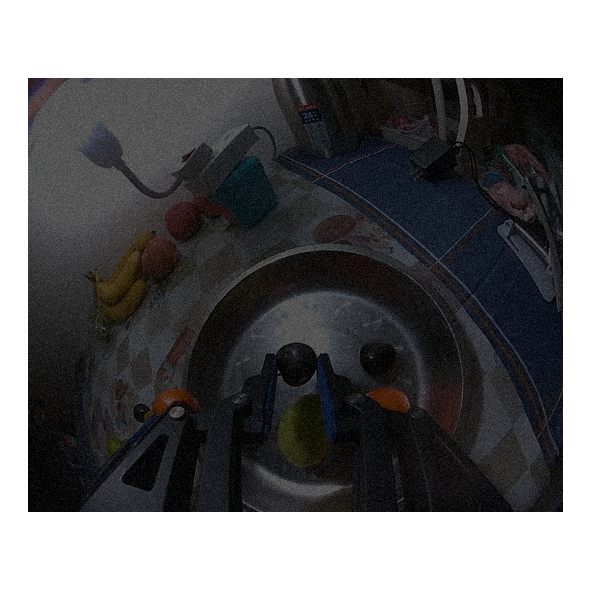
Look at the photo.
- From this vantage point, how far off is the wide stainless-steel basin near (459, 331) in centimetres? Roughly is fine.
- 10 cm
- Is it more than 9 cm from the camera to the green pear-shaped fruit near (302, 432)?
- Yep
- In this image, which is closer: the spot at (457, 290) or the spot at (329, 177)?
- The spot at (457, 290)
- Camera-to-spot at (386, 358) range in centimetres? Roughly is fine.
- 13 cm
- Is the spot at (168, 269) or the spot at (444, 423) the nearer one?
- The spot at (444, 423)
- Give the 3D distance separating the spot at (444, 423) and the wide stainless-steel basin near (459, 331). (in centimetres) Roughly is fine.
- 6 cm
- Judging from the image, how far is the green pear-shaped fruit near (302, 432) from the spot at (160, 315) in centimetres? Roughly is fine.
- 28 cm
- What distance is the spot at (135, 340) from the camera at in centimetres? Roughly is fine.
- 28 cm
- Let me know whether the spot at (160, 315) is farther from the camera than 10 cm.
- Yep
